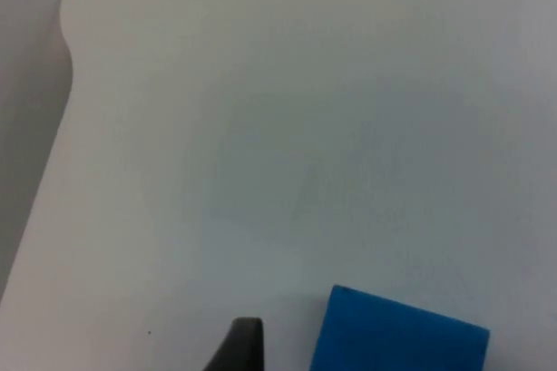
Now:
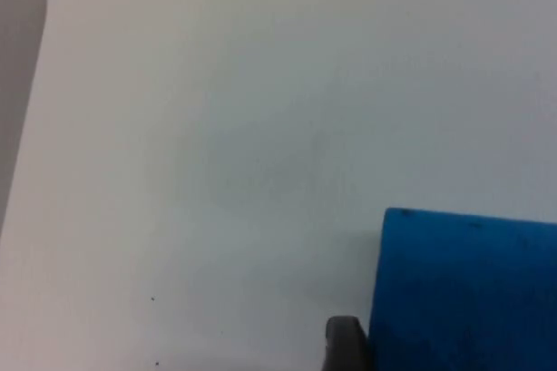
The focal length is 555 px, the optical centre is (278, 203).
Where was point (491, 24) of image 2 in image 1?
[428, 152]
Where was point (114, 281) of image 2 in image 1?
[117, 319]
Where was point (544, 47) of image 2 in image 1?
[464, 174]
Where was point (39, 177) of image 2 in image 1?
[53, 225]
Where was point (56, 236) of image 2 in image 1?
[66, 276]
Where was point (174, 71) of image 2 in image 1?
[183, 151]
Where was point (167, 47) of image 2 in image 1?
[179, 132]
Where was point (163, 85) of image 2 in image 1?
[173, 162]
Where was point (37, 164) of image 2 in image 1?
[53, 214]
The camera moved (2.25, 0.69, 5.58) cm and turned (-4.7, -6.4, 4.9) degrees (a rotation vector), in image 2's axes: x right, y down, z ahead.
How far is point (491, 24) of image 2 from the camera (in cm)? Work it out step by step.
In image 1: (428, 152)
Lens distortion: small
Without the rotation = (428, 152) rotated by (4.7, 6.4, -4.9) degrees = (492, 87)
Parallax in y = 87 − 24 = 63 px
Pixels from centre = 87 − 203 = -116 px
Depth = (focal length × move down − pixels from centre × move ahead) / parallax = (555 × 0.69 − (-116) × 5.58) / 63 = (382.95 − (-647.28)) / 63 = 1030.23 / 63 = 16.4 cm
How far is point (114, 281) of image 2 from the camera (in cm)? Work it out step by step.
In image 1: (117, 319)
Lens distortion: small
Without the rotation = (117, 319) rotated by (4.7, 6.4, -4.9) degrees = (192, 280)
Parallax in x = 192 − 114 = 78 px
Pixels from centre = 192 − 278 = -86 px
Depth = (focal length × move right − pixels from centre × move ahead) / parallax = (555 × 2.25 − (-86) × 5.58) / 78 = (1248.75 − (-479.88)) / 78 = 1728.63 / 78 = 22.2 cm
